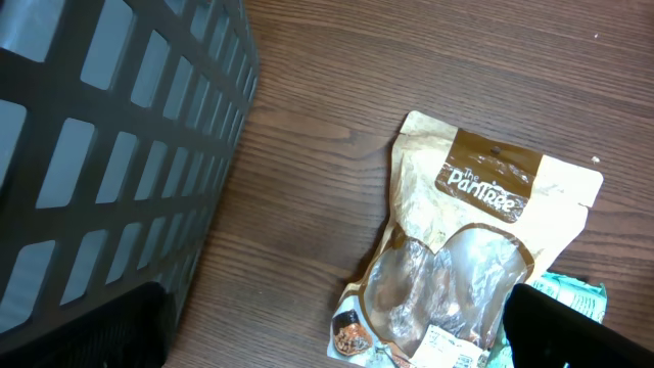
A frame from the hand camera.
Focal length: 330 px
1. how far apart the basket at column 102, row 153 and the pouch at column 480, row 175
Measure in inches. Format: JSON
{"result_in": 10.3}
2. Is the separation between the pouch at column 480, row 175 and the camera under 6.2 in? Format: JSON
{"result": false}
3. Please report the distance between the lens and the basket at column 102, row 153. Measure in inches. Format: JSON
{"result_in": 4.8}
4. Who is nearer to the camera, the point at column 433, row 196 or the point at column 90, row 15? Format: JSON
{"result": "point at column 90, row 15"}
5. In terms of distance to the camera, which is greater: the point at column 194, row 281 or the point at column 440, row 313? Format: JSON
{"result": "point at column 194, row 281"}
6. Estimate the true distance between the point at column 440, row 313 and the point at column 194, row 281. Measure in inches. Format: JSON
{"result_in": 8.7}
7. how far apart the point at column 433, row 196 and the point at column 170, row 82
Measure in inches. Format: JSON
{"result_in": 8.2}
